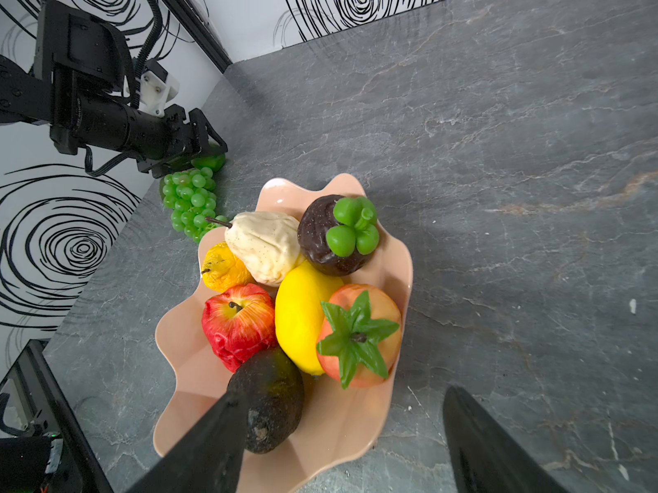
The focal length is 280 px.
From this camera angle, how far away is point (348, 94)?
1.359ft

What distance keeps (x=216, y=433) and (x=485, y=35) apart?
44.2cm

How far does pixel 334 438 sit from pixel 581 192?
25.1cm

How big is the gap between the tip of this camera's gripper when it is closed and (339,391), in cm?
13.1

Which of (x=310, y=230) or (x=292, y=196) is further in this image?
(x=292, y=196)

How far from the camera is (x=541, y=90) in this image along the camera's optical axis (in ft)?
0.851

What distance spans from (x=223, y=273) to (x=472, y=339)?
218 mm

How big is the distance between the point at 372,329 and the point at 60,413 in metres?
0.521

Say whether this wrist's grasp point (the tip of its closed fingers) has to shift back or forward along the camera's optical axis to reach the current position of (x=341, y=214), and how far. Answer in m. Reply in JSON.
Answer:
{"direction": "forward", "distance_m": 0.095}

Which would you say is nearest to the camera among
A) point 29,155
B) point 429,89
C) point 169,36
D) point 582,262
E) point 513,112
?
point 582,262

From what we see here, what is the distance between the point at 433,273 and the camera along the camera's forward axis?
0.782 ft

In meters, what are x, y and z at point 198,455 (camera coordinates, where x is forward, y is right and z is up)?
(0.067, -0.031, -0.046)

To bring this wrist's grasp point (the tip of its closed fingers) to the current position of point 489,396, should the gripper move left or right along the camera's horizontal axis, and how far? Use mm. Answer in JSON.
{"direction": "right", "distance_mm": 107}

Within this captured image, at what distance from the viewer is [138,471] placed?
12.16 inches

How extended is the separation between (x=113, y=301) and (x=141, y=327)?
0.121 m

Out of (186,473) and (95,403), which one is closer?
(186,473)

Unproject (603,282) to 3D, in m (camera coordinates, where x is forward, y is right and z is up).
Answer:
(0.178, 0.187, -0.023)

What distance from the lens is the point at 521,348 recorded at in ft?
0.611

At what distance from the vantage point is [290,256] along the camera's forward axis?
24.1 centimetres

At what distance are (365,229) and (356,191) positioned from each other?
2.12 inches

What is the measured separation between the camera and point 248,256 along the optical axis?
0.242m

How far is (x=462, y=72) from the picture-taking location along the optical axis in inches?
12.61

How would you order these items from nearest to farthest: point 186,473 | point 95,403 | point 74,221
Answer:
point 186,473
point 95,403
point 74,221

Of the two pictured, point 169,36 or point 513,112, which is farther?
point 169,36

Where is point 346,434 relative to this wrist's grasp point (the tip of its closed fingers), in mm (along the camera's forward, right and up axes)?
(76, 7, -59)

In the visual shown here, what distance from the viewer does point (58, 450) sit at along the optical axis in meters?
0.365

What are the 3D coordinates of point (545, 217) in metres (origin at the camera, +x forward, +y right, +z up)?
(0.212, 0.174, 0.021)
